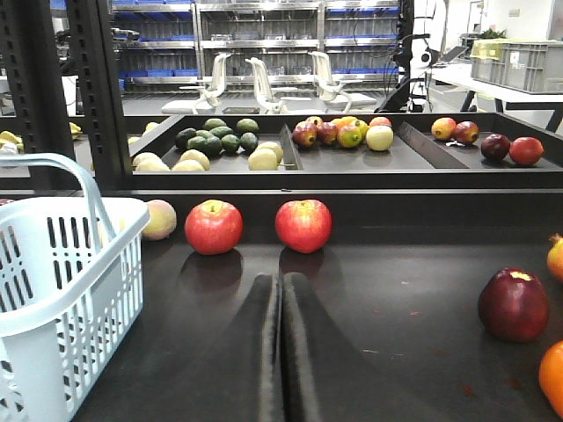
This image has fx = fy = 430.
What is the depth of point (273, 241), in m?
0.799
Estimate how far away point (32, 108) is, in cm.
83.0
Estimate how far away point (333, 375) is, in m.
0.069
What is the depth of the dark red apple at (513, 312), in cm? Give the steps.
Real size ≈ 8.5 cm
Edges: (513, 268), (513, 341)
Size in the image = 341 − 268 = 73 px
Distance from the camera = focal length × real size / size in the image = 430 × 8.5 / 73 = 50.1 cm
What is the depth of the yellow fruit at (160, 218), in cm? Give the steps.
Real size ≈ 7.3 cm
Edges: (157, 239), (163, 200)
Size in the image = √((163 − 157)² + (239 − 200)²) = 39 px
Distance from the camera = focal length × real size / size in the image = 430 × 7.3 / 39 = 80.5 cm
